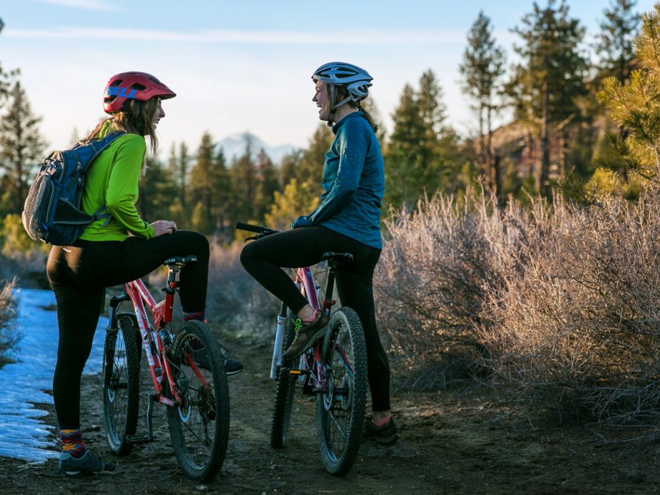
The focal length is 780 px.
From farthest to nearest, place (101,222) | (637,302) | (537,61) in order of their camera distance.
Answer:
(537,61) > (637,302) > (101,222)

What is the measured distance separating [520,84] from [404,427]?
4314cm

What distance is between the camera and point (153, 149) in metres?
4.31

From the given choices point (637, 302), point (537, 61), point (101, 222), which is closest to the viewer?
point (101, 222)

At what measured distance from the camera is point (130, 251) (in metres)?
4.14

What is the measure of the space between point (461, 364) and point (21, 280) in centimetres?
1547

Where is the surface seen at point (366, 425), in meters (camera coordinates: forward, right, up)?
(5.11, 0.24, -1.17)

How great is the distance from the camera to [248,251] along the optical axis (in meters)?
4.58

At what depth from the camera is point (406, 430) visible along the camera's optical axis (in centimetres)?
583

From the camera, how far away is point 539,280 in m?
5.61

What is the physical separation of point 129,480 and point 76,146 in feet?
6.10

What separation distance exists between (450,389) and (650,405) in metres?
2.39

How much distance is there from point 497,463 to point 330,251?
1.67 metres

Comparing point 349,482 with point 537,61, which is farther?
point 537,61

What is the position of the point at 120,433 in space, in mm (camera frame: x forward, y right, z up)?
(5062, -1357, -1202)

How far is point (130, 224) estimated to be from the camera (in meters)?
4.08

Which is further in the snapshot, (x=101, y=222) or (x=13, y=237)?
(x=13, y=237)

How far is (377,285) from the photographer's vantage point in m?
7.87

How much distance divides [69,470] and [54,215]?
144 cm

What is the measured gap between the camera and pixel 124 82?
4186 millimetres

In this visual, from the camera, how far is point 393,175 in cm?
3110

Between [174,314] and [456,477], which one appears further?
[174,314]

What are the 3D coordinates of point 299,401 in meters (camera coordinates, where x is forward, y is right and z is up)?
(6.95, -0.27, -1.37)
